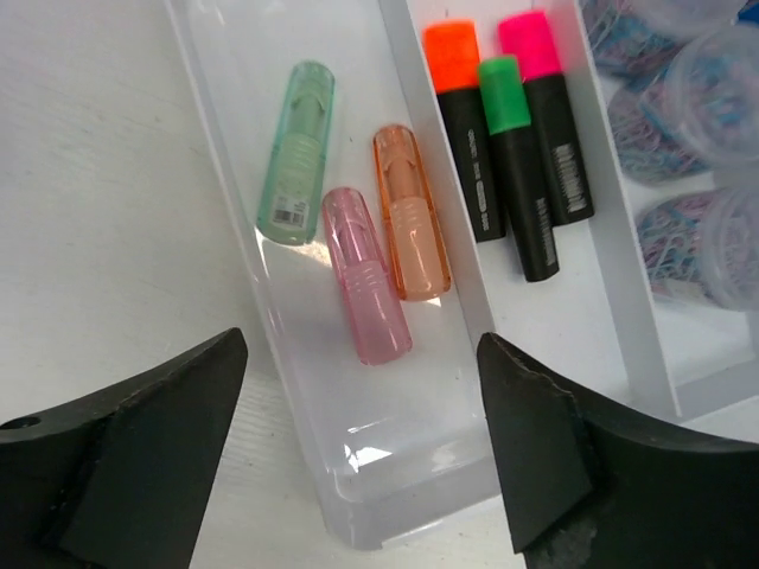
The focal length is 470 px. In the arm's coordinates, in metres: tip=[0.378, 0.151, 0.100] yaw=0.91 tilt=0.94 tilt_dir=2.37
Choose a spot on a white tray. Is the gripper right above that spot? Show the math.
White tray: pixel (391, 522)
Where the gripper would land: (344, 331)
Gap right in the image ≈ 0.021 m
Gap up in the image ≈ -0.084 m
Image right, in the arm's axes = (cos(yaw), sin(yaw)) = (cos(0.91), sin(0.91)) = (0.614, 0.790)
Image up, in the arm's axes = (-sin(yaw), cos(yaw)) = (-0.790, 0.614)
Move = gap right × image right + gap up × image up = 0.021 × (0.614, 0.790) + (-0.084) × (-0.790, 0.614) = (0.079, -0.035) m
Goal = tip + move = (0.378, 0.151) + (0.079, -0.035) = (0.457, 0.116) m
Length of the move = √(0.079² + (-0.035)²) = 0.086 m
Lined up (within 0.02 m)? 0.086 ≥ 0.02, so no
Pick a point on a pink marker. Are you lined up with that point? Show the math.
Pink marker: pixel (369, 286)
Where the gripper would land: (344, 331)
Gap right in the image ≈ 0.011 m
Gap up in the image ≈ 0.021 m
Image right, in the arm's axes = (cos(yaw), sin(yaw)) = (cos(0.91), sin(0.91)) = (0.614, 0.790)
Image up, in the arm's axes = (-sin(yaw), cos(yaw)) = (-0.790, 0.614)
Move = gap right × image right + gap up × image up = 0.011 × (0.614, 0.790) + 0.021 × (-0.790, 0.614) = (-0.010, 0.022) m
Goal = tip + move = (0.378, 0.151) + (-0.010, 0.022) = (0.368, 0.173) m
Length of the move = √((-0.010)² + 0.022²) = 0.024 m
Lined up (within 0.02 m)? 0.024 ≥ 0.02, so no
